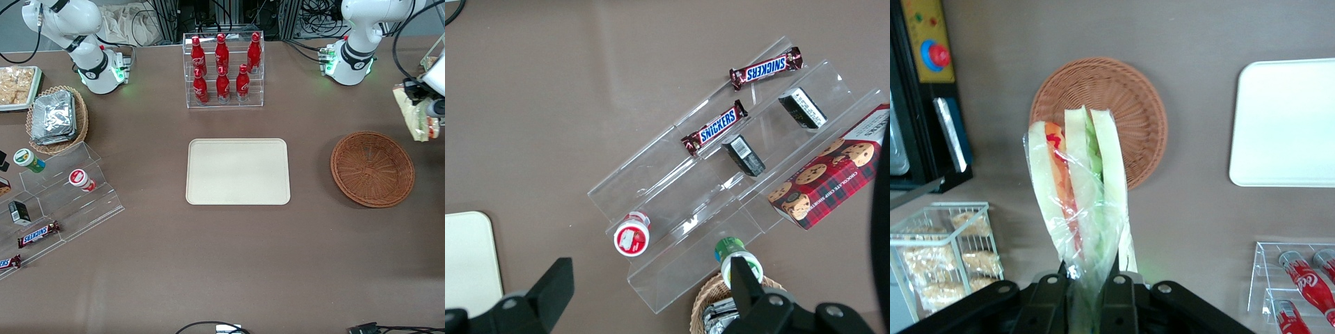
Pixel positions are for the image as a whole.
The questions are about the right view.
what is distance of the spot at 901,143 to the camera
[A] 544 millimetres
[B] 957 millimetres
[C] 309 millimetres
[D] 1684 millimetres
A
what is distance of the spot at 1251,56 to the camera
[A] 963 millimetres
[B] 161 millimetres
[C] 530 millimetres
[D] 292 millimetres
C
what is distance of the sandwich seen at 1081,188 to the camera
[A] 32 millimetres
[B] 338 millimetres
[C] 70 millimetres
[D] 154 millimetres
D
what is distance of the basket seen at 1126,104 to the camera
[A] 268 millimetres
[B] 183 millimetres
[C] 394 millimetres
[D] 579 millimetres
D
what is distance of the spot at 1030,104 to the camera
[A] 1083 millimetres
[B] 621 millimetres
B
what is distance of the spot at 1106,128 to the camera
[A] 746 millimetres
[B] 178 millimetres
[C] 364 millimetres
B
